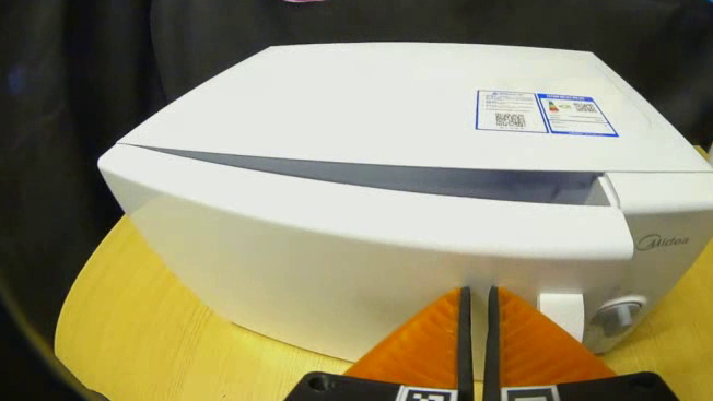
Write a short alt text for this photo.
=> Gripper facing a white Midea microwave
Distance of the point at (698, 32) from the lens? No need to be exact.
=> 12 in
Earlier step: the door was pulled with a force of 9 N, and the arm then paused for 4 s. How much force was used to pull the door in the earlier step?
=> The door was pulled with a force of 9 N.
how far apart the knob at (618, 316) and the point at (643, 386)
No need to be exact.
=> 6 in
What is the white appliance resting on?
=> A yellow wood-look table
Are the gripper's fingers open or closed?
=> Nearly closed, with a narrow gap
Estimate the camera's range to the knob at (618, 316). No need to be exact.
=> 7 in
